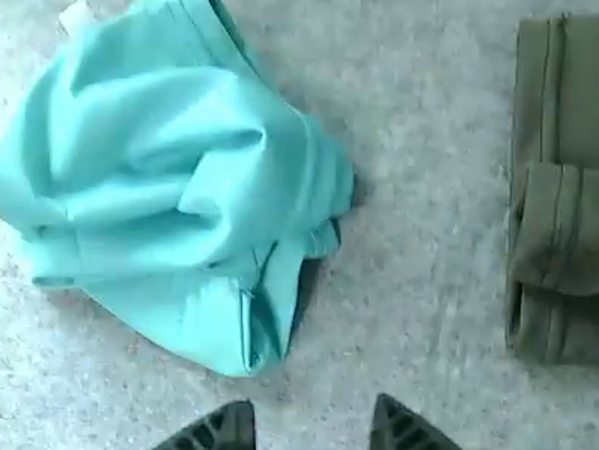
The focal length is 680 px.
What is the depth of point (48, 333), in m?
0.349
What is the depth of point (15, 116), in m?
0.279
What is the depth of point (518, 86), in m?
0.295
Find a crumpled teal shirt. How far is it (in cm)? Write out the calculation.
Location: (160, 173)
Endpoints: (38, 79), (305, 261)
Size in the image = sqrt((305 - 38)**2 + (261 - 79)**2) = 323 px
Actual size ~ 13.4 cm
Distance from the camera = focal length * actual size / size in the image = 680 * 13.4 / 323 = 28.2 cm
